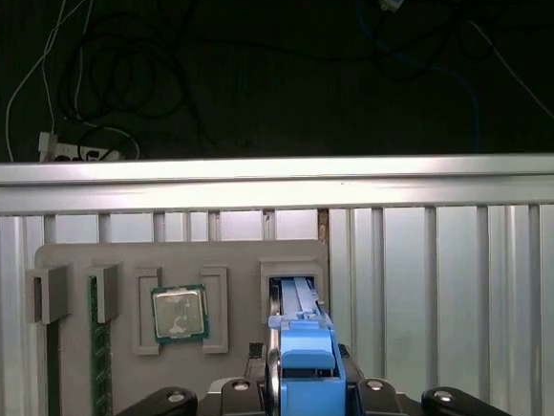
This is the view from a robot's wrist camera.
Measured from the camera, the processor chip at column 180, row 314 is 25.5 cm away.
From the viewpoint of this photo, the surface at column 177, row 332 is 25.6 cm away.
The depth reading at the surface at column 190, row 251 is 26.8 cm.
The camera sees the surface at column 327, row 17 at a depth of 111.0 cm.
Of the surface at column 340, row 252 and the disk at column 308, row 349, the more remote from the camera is the surface at column 340, row 252.
